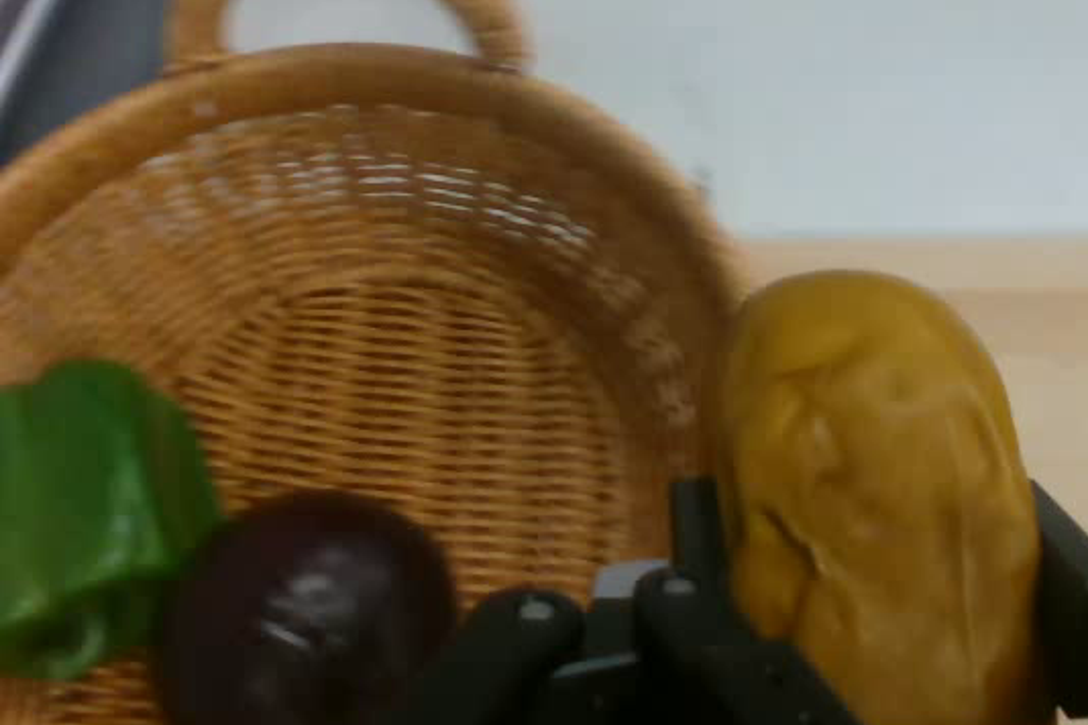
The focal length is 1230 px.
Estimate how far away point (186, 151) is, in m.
0.391
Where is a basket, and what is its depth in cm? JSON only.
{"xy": [408, 298], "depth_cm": 41.9}
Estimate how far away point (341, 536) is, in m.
0.324
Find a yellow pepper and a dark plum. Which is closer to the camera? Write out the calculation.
Yellow pepper: pixel (883, 495), depth: about 14.9 cm
Dark plum: pixel (296, 634), depth: about 30.8 cm
Depths: 14.9 < 30.8
Answer: yellow pepper
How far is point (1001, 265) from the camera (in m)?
0.417
